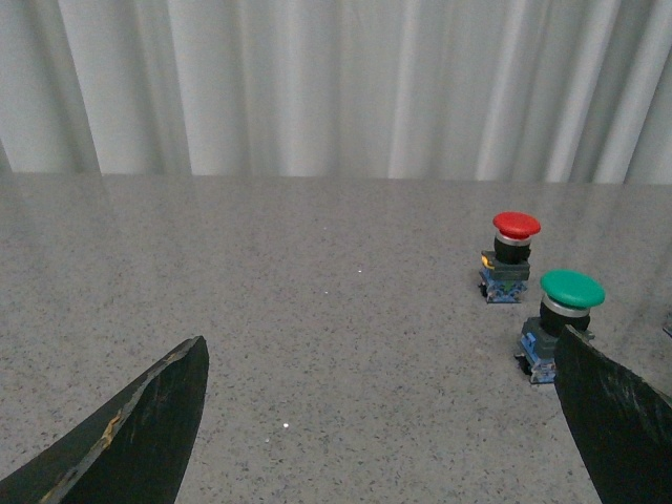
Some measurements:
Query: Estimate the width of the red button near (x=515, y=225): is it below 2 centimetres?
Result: no
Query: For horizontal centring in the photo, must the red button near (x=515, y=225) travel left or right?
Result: left
